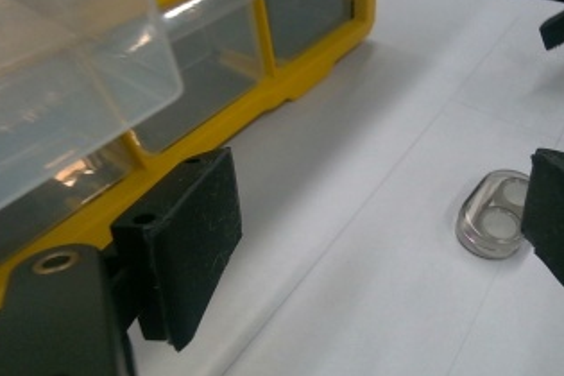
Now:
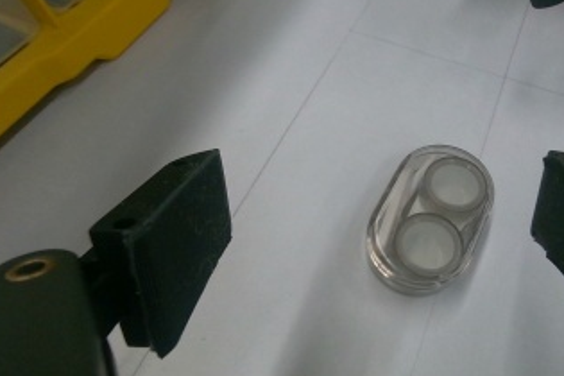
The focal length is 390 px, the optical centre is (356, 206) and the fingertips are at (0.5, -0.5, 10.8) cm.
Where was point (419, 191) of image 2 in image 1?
[495, 195]
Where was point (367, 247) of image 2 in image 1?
[458, 223]
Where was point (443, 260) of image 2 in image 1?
[509, 233]
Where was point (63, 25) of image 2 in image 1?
[277, 77]
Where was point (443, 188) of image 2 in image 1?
[511, 195]
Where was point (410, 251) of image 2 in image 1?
[488, 225]
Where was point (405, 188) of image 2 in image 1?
[485, 193]
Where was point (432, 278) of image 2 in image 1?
[501, 242]
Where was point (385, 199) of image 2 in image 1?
[471, 198]
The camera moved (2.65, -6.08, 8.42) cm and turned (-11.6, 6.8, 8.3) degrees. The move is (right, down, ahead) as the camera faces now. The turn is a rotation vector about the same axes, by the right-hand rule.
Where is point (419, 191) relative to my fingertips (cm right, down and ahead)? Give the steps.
Same point in image 1: (495, 195)
Lens distortion: small
With the camera's turn undone = (495, 195) rotated by (11.6, -6.8, -8.3) degrees = (439, 100)
Parallax in y = 100 - 191 = -91 px
Pixels from centre = 100 - 206 = -106 px
Depth = (focal length * move down - pixels from centre * move ahead) / parallax = (390 * (-6.08) - (-106) * 8.42) / (-91) = (-2371.2 - (-892.52)) / (-91) = -1478.68 / (-91) = 16.2 cm
Right of the camera = (x - centre x) * depth / focal length = (419 - 356) * 16.2 / 390 = 2.6 cm
Down from the camera = (y - centre y) * depth / focal length = (191 - 206) * 16.2 / 390 = -0.6 cm
Offset = (right, down, depth) - fingertips = (2.6, -0.6, 16.2) - (0.5, -0.5, 10.8) = (2.1, -0.1, 5.4) cm
If I closed now, would that point be between the fingertips? no
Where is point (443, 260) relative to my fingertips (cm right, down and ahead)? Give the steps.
Same point in image 1: (509, 233)
Lens distortion: small
With the camera's turn undone = (509, 233) rotated by (11.6, -6.8, -8.3) degrees = (456, 136)
Parallax in y = 136 - 260 = -124 px
Pixels from centre = 136 - 206 = -70 px
Depth = (focal length * move down - pixels from centre * move ahead) / parallax = (390 * (-6.08) - (-70) * 8.42) / (-124) = (-2371.2 - (-589.4)) / (-124) = -1781.8 / (-124) = 14.4 cm
Right of the camera = (x - centre x) * depth / focal length = (443 - 356) * 14.4 / 390 = 3.2 cm
Down from the camera = (y - centre y) * depth / focal length = (260 - 206) * 14.4 / 390 = 2.0 cm
Offset = (right, down, depth) - fingertips = (3.2, 2.0, 14.4) - (0.5, -0.5, 10.8) = (2.7, 2.5, 3.6) cm
If I closed now, would that point be between the fingertips? no
